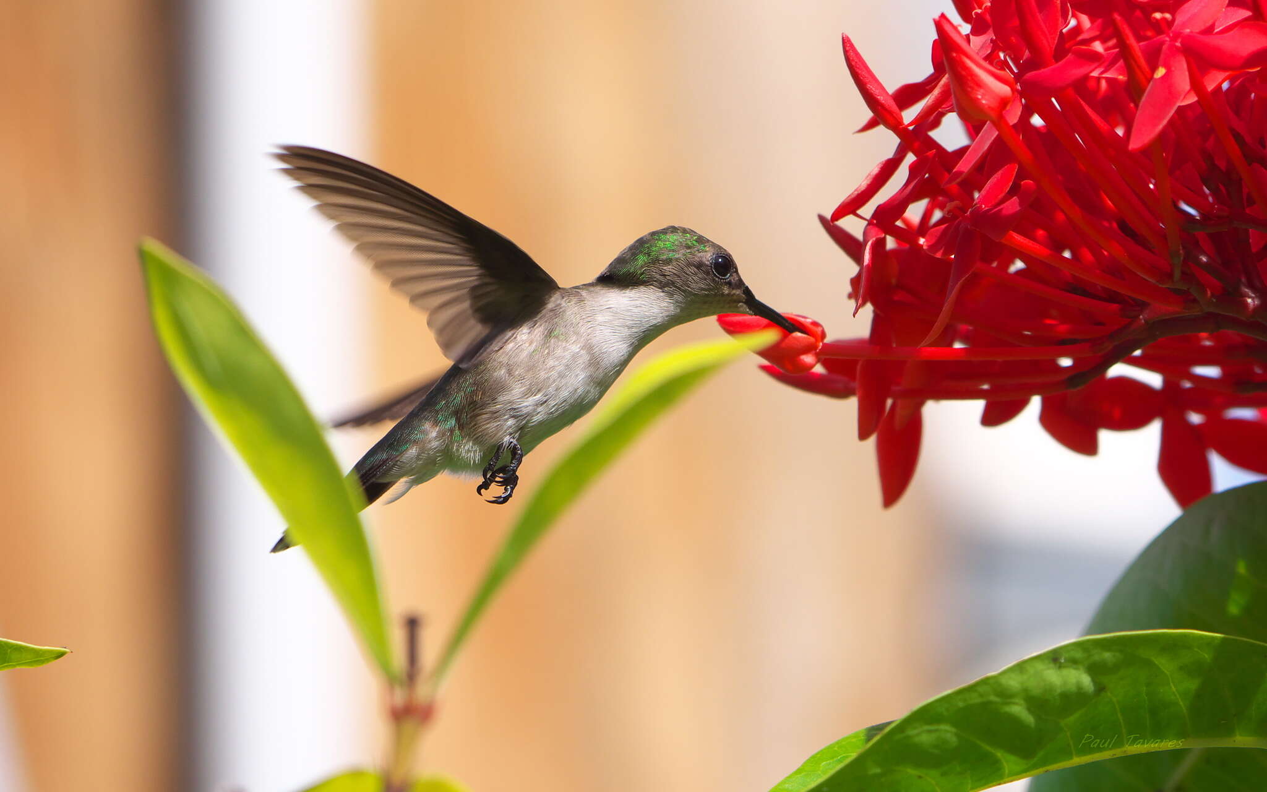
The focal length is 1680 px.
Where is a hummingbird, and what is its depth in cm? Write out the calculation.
Pixel: (505, 325)
Endpoints: (284, 172), (794, 332)
Apparent size = √((794 − 284)² + (332 − 172)²) = 535 px
True size ≈ 8.4 cm
Depth = focal length × true size ÷ apparent size = 1680 × 8.4 ÷ 535 = 26.4 cm
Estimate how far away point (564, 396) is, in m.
0.25
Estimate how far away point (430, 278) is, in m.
0.27
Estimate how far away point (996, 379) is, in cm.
19.7
